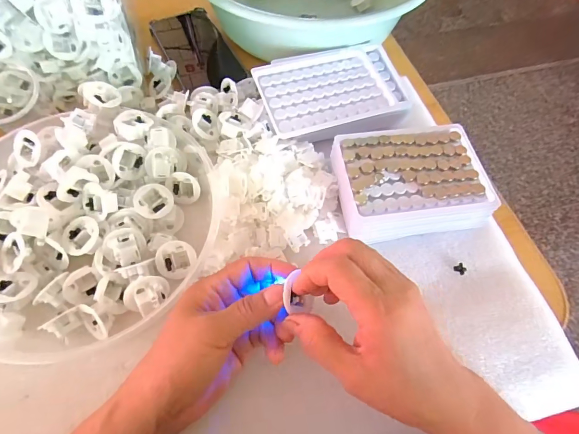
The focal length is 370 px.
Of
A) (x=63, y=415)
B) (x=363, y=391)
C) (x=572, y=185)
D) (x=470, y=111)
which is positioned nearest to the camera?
(x=363, y=391)

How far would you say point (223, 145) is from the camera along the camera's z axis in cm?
36.3

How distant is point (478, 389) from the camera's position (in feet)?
0.750

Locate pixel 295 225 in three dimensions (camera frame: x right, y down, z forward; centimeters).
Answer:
(0.5, 0.8, 33.1)

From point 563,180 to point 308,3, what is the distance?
48.13 inches

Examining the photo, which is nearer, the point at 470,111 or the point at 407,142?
the point at 407,142

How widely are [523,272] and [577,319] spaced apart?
0.978 m

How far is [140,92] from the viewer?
408 mm

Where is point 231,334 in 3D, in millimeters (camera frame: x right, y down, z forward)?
(-38, 76, 236)

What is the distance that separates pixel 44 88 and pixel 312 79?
11.04 inches

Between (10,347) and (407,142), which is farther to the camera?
(407,142)

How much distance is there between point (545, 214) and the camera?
1.223m

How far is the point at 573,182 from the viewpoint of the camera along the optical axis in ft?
4.255

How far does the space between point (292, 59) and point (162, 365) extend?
33.0 cm

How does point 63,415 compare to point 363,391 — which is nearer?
point 363,391

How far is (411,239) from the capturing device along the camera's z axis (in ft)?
1.123

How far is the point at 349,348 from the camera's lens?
8.82 inches

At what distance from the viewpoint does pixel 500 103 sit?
148.4cm

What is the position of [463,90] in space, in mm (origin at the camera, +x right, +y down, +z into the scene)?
(714, -520, 1500)

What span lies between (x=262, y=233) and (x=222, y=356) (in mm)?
126

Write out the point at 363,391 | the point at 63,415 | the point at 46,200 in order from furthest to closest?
the point at 46,200
the point at 63,415
the point at 363,391

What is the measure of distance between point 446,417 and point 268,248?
0.181 meters

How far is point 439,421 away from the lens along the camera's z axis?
214mm
